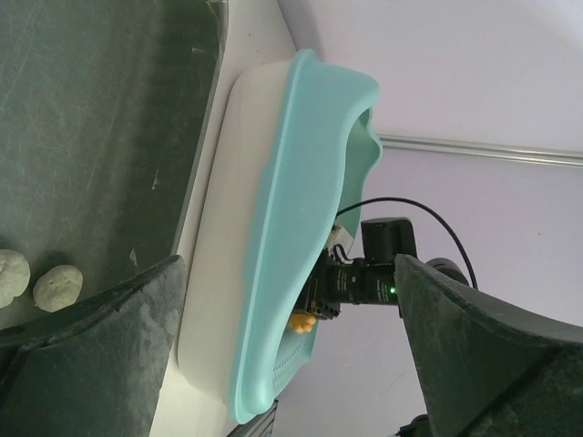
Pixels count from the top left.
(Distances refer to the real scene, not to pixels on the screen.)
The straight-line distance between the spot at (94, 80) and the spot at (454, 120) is seventy-six centimetres.
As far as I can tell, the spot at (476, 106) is seventy-two centimetres from the camera.
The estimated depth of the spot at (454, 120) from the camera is eighty centimetres.
